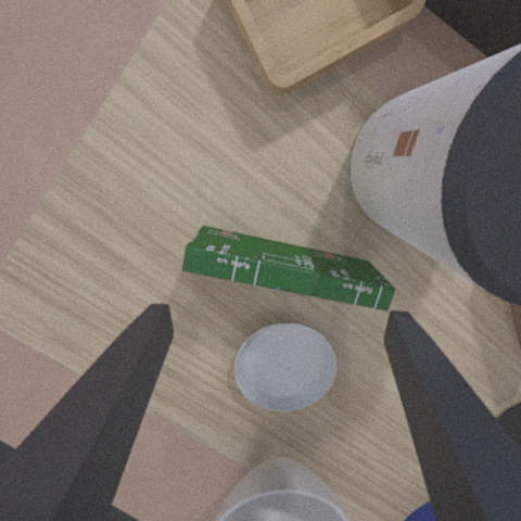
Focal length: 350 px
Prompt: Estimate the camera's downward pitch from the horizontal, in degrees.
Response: 73

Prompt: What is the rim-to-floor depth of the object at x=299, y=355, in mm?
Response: 8

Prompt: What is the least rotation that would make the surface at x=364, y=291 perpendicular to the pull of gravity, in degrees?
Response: 0

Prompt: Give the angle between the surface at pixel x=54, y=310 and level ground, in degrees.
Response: 0

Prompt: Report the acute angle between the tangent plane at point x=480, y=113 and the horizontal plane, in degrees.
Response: 45

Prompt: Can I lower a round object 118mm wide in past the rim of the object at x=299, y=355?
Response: No.

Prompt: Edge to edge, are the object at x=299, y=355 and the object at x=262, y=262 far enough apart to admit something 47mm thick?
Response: No.

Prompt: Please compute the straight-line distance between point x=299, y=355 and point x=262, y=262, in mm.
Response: 90

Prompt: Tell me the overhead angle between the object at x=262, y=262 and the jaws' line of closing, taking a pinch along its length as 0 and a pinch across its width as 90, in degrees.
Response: 11

